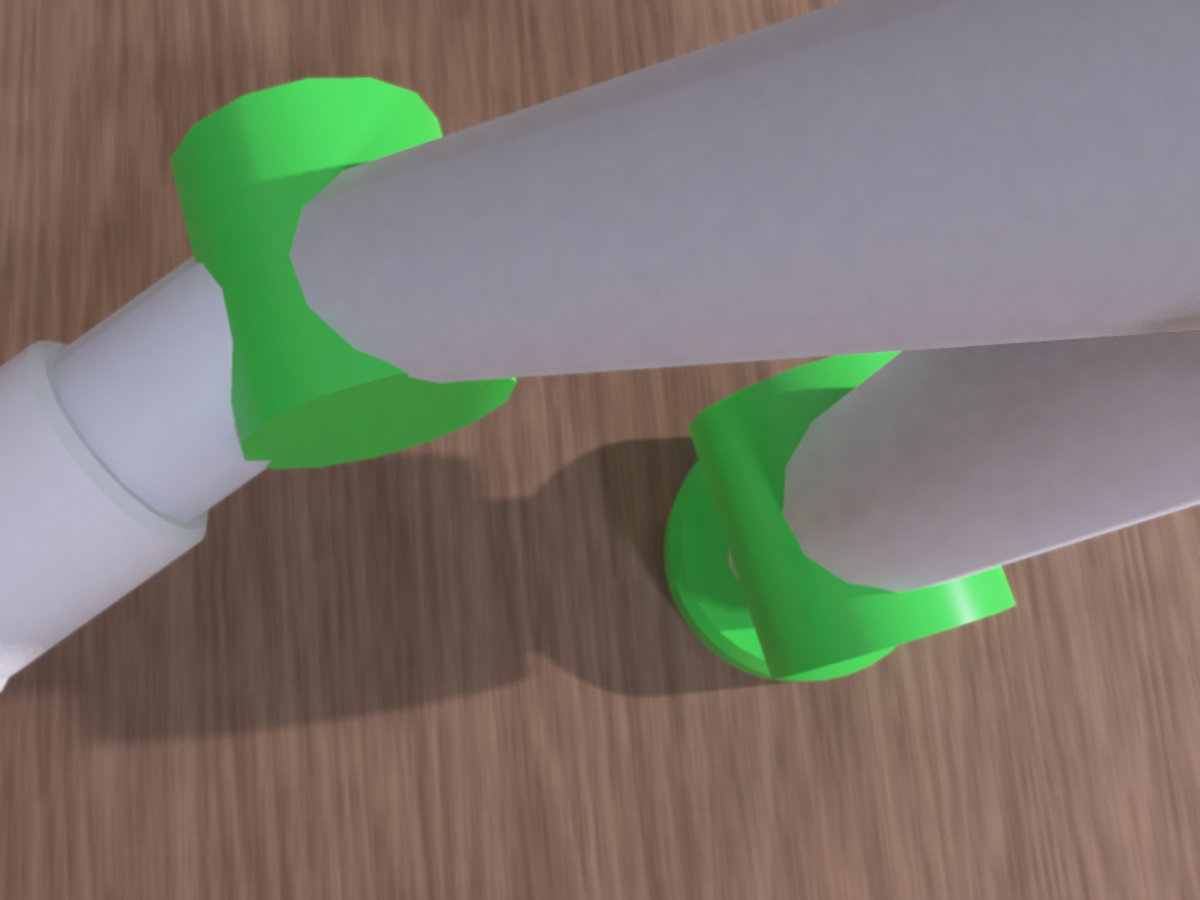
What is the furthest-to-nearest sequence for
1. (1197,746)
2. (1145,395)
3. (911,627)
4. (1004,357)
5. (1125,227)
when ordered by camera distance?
1. (1197,746)
2. (911,627)
3. (1004,357)
4. (1145,395)
5. (1125,227)

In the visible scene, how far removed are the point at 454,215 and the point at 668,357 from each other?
0.167ft

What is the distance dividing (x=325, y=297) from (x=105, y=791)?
251 millimetres

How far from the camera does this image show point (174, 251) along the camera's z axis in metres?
0.464

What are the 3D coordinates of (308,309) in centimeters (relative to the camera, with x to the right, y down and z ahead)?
(-6.8, -3.3, 27.1)

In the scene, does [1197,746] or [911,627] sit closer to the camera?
[911,627]

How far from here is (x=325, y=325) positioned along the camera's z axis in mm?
270

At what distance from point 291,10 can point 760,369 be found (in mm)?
246

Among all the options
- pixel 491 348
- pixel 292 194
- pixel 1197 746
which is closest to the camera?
pixel 491 348

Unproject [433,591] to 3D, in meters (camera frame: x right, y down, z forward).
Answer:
(-0.062, 0.053, 0.438)

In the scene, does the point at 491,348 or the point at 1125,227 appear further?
the point at 491,348

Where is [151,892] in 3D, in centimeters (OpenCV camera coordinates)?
(-15.9, 15.7, 41.5)

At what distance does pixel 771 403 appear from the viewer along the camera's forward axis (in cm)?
31.9

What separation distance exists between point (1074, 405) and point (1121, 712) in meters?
0.288

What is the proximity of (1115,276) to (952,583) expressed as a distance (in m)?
0.176

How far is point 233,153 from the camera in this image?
282mm

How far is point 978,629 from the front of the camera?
437 millimetres

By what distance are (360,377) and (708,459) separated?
11.4cm

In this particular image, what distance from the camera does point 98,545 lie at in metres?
0.288

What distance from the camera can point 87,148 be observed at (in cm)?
47.3

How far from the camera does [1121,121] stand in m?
0.132

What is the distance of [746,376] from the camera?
1.496ft
